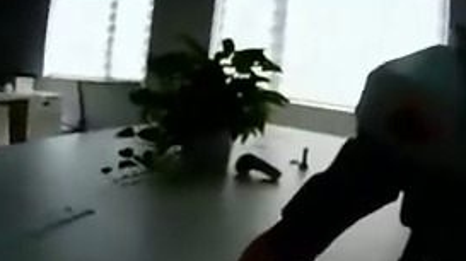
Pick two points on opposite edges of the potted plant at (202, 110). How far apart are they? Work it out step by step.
True span ≈ 31.8 cm
Edges: (202, 46), (202, 166)
Apparent span = 166 - 46 = 120 px
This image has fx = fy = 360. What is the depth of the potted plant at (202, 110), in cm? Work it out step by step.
Distance = focal length * true span / apparent span = 360 * 31.8 / 120 = 95.4 cm
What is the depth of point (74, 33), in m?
3.591
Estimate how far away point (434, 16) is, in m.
2.048
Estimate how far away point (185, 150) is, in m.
0.955
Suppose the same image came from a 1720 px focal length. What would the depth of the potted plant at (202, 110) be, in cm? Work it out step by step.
Distance = focal length * true span / apparent span = 1720 * 31.8 / 120 = 455.8 cm
